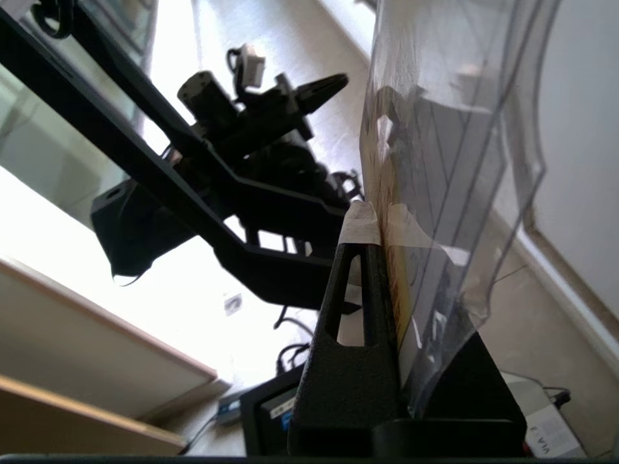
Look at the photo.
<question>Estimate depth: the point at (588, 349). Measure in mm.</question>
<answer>1247 mm.</answer>
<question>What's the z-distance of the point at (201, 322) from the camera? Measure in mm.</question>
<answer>1804 mm.</answer>
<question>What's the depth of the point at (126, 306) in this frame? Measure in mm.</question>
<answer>1450 mm.</answer>
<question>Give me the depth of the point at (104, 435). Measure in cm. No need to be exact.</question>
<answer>141 cm.</answer>
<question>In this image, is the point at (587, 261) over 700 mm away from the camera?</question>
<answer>Yes.</answer>
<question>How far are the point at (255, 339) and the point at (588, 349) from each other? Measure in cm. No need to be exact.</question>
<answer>125 cm.</answer>
